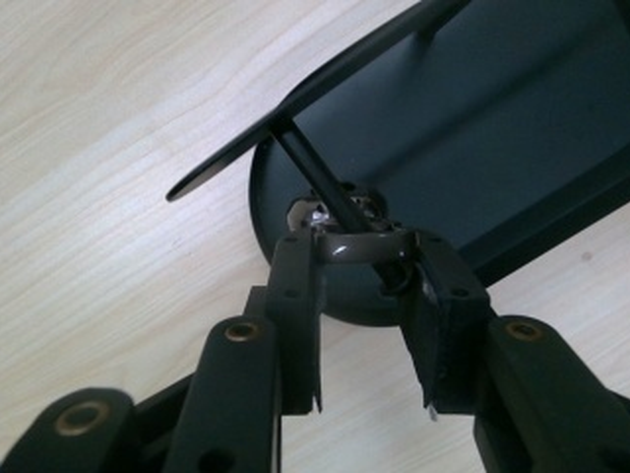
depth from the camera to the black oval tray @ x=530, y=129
About 25.4cm from the camera.
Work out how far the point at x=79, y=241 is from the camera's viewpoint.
It's 26.8cm away.
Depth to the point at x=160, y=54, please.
Roughly 25.0cm.
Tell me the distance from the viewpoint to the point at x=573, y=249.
26.9cm.
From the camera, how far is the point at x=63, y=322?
Roughly 27.6cm from the viewpoint.
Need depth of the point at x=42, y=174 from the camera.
About 26.1cm from the camera.
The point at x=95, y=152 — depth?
The camera is 25.9cm from the point at x=95, y=152.
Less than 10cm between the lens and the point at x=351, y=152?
No
